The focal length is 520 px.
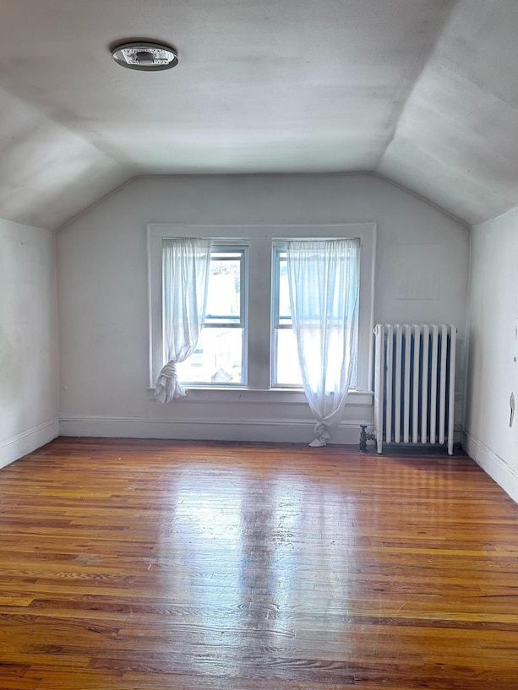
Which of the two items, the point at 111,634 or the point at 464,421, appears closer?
the point at 111,634

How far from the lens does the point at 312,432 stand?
16.6 feet

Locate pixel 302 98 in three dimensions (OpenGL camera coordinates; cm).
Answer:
(25, 142, -301)

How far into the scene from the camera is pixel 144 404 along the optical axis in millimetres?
5209

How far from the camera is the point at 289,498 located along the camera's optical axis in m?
3.67

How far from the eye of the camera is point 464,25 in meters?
2.10

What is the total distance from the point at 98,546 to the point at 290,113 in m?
2.83

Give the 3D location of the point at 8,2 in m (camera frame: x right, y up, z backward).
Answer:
(-0.97, 1.33, -2.04)

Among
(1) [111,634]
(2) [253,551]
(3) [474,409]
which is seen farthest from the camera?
(3) [474,409]

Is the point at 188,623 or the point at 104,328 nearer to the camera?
the point at 188,623

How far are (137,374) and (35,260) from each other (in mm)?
1406

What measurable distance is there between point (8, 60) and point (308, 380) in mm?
3399

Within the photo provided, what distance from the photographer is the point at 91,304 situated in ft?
17.0

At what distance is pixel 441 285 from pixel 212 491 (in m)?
2.84

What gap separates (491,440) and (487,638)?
2297 millimetres

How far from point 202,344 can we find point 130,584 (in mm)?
2906

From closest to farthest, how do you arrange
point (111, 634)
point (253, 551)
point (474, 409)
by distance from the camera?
point (111, 634) < point (253, 551) < point (474, 409)

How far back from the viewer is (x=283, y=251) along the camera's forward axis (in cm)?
507

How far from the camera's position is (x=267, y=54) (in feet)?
8.08

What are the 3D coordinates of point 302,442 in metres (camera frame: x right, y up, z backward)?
(0.42, -0.95, -5.09)

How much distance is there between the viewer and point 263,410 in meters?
5.13

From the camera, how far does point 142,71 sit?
8.69 ft

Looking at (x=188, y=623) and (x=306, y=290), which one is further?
(x=306, y=290)
